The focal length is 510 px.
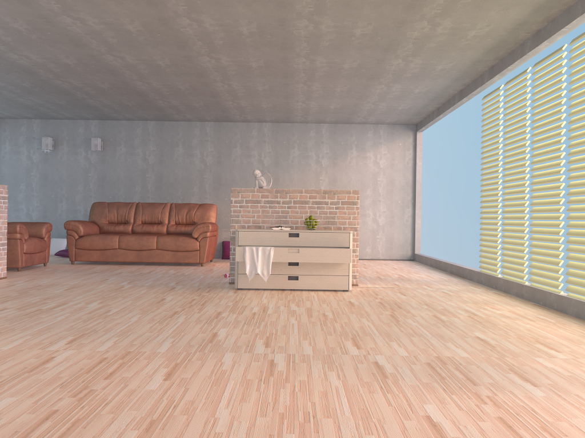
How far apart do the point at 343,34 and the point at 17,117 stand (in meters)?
6.95

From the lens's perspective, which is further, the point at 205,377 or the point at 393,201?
the point at 393,201

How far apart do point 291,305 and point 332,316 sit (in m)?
0.54

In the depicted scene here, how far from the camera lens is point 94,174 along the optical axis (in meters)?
9.22

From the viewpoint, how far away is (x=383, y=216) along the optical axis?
30.2ft

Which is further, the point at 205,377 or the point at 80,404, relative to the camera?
the point at 205,377

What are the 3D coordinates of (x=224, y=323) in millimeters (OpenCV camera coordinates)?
(-471, 720, 3498)

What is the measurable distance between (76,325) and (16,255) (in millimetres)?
3735

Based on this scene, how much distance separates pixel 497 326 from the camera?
11.6ft

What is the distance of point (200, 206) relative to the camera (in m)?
8.27

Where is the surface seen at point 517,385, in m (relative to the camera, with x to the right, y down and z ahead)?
(1.00, 0.74, 2.26)

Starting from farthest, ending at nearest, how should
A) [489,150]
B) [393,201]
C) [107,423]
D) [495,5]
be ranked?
1. [393,201]
2. [489,150]
3. [495,5]
4. [107,423]

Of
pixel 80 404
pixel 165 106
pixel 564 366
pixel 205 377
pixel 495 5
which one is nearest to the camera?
pixel 80 404

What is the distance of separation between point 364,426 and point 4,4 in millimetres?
4366

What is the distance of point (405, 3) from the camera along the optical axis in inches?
159

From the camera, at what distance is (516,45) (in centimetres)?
498

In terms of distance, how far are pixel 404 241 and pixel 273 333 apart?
6.40 metres

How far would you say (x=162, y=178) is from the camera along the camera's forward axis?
30.2 feet

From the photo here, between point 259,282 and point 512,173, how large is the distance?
2800 mm

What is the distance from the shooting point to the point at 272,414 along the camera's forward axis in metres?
1.87

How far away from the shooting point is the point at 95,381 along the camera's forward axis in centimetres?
222

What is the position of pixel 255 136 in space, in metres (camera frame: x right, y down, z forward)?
(-0.68, -1.51, 9.21)

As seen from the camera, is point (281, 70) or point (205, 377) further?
point (281, 70)
